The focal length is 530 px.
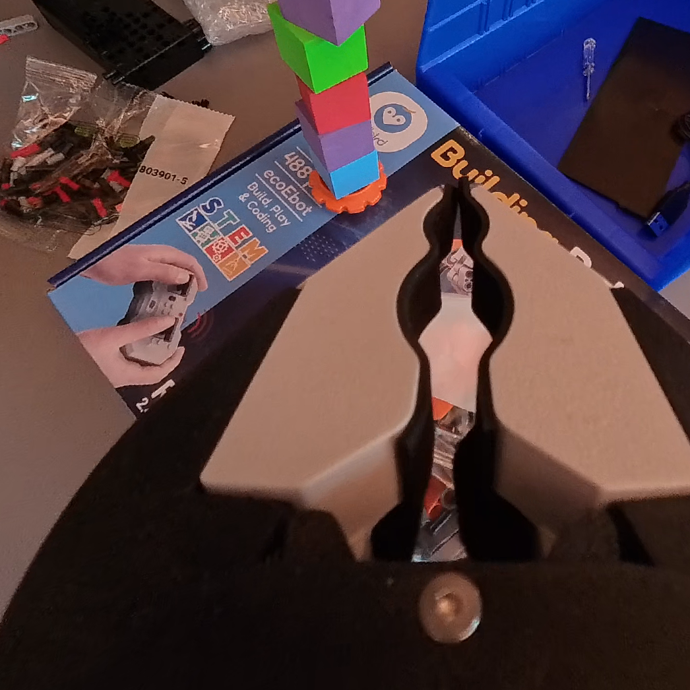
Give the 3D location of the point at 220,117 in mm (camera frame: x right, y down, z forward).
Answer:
(-84, -163, 372)

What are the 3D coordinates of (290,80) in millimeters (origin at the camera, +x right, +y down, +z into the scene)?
(-39, -201, 382)

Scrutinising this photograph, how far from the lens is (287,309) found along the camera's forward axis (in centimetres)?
9.4

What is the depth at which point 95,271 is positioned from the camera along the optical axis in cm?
28.9

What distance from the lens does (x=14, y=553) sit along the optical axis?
0.32 meters

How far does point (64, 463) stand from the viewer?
32.5 centimetres

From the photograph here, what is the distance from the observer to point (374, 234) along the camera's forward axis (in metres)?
0.11

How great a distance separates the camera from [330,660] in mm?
54

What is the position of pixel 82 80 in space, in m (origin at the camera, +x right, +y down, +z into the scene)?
(-0.171, -0.183, 0.371)

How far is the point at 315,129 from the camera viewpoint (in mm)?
219

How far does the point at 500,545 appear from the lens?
0.707 feet

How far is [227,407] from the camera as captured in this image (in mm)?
81
